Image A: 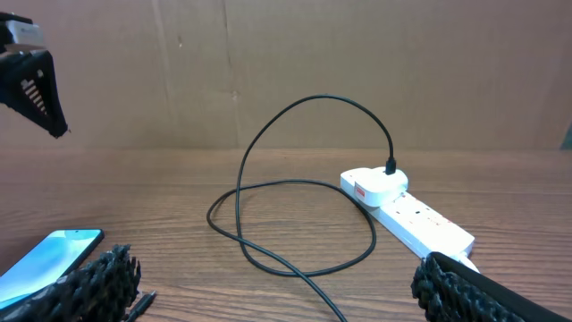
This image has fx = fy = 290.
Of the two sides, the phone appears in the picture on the left.
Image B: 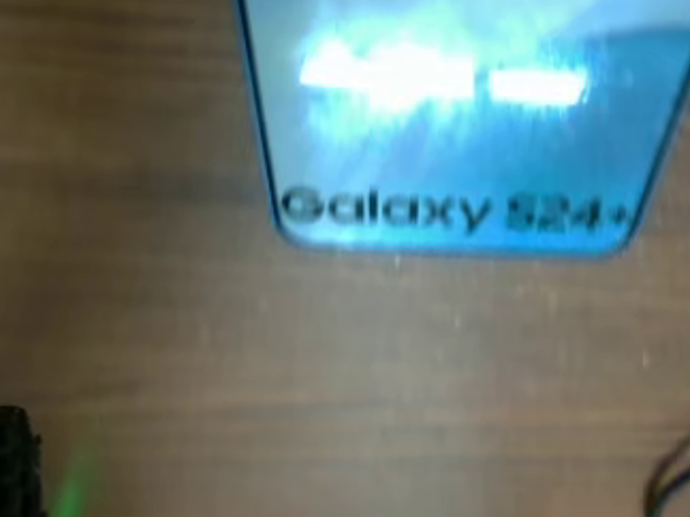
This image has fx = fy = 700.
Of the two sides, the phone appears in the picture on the right.
